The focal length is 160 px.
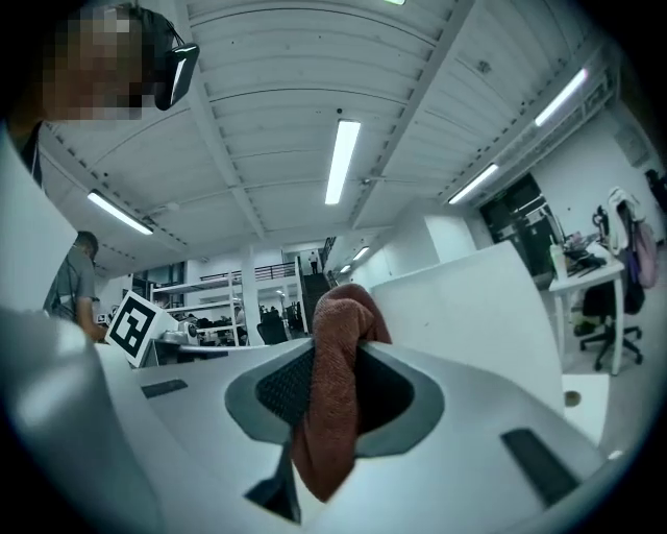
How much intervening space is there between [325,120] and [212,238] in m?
3.077

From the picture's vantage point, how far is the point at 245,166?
160.7 cm

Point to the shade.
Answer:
(469, 302)

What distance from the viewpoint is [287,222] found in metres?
3.060

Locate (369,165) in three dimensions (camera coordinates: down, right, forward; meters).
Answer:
(-1.423, 0.485, 2.032)

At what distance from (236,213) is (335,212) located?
184.3 centimetres

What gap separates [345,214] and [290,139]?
76.60 inches

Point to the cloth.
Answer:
(335, 396)

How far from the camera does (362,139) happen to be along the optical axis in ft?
5.240

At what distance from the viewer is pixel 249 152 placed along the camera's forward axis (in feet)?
4.780

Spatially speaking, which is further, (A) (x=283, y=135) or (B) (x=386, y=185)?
(B) (x=386, y=185)

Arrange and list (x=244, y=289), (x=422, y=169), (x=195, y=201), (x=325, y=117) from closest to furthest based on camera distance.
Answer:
1. (x=325, y=117)
2. (x=195, y=201)
3. (x=422, y=169)
4. (x=244, y=289)

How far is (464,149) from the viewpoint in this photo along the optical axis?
5.764 feet

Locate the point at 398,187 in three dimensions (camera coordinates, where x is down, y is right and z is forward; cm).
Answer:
(-138.9, 113.5, 257.7)

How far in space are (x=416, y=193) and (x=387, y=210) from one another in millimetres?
712

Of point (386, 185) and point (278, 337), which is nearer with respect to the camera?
point (278, 337)

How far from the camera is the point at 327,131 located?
1.450 metres

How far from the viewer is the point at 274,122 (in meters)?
1.209

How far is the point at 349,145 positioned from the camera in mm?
1268
